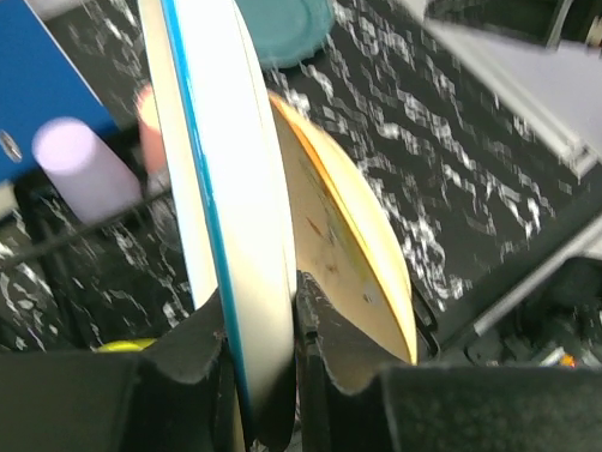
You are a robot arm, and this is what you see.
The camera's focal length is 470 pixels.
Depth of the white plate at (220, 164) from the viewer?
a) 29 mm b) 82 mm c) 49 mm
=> b
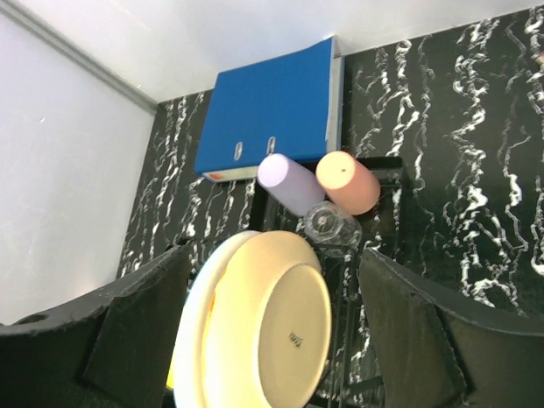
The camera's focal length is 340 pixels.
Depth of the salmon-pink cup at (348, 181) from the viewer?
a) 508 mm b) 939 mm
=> a
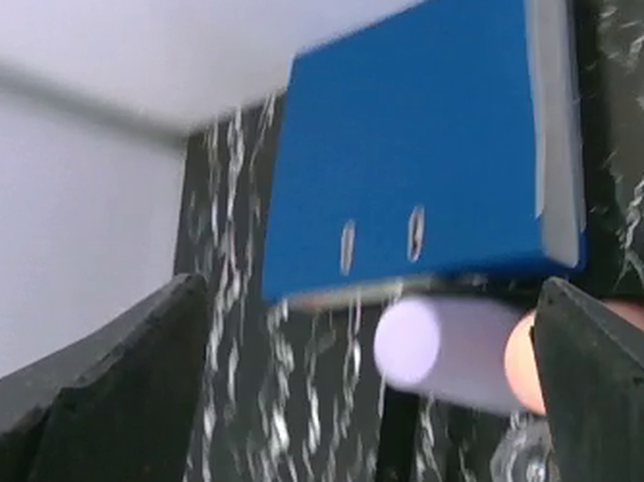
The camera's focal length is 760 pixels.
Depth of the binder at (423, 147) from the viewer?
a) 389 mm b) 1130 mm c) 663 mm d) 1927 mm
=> c
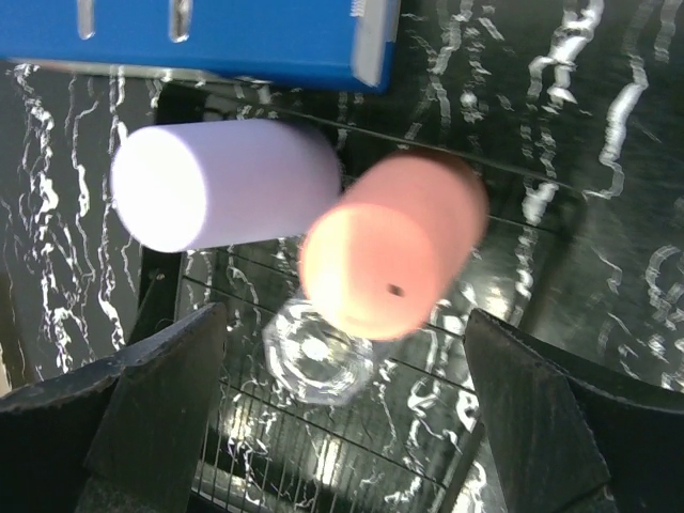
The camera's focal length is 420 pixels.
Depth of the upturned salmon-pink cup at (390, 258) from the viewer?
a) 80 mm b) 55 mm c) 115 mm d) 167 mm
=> d
